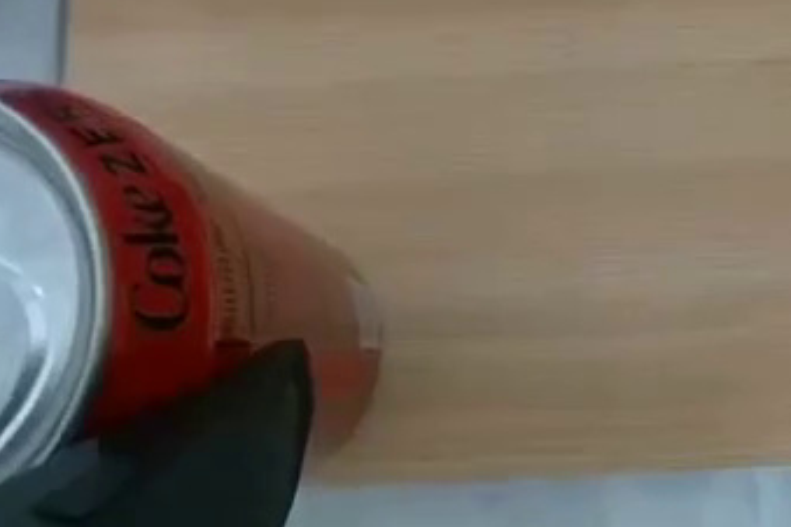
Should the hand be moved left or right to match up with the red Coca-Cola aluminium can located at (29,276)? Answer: Left, as far as I can tell.
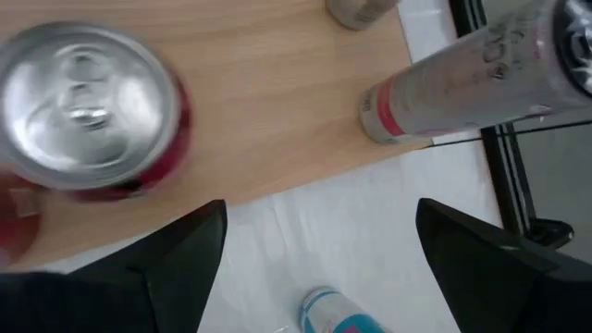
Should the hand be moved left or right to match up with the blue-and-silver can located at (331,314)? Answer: Right, as far as I can tell.
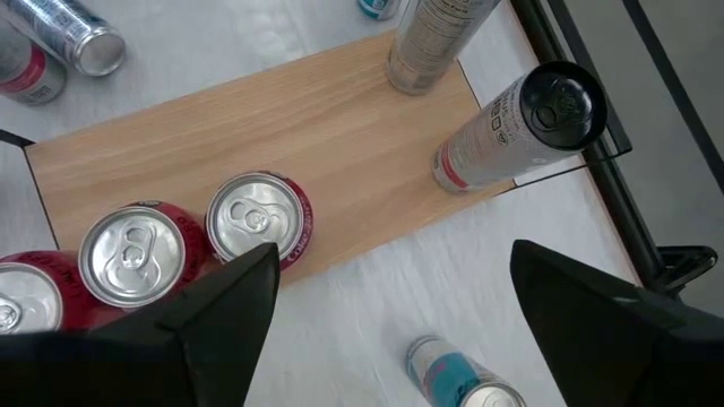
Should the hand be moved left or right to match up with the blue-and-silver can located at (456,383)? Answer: Right, as far as I can tell.
